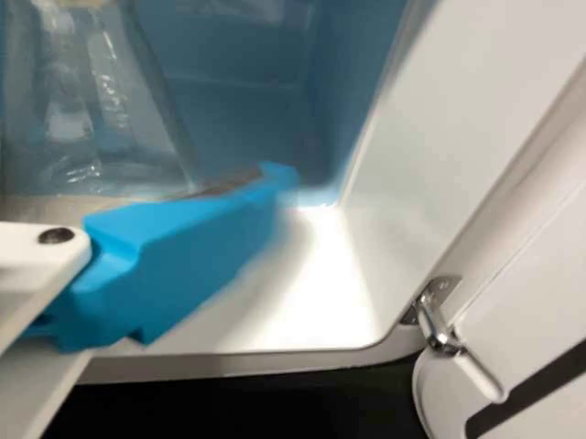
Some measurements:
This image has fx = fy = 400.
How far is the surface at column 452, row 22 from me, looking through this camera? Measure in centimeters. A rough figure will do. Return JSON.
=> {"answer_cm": 13}
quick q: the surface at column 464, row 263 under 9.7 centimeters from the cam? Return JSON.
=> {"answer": false}
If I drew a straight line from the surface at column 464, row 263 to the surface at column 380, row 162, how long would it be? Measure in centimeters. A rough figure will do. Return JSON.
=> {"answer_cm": 6}
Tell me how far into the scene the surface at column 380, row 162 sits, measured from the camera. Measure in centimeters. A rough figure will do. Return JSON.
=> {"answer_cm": 18}
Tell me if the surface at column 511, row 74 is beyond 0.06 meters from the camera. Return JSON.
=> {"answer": true}
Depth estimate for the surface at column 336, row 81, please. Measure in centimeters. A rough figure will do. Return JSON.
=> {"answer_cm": 23}
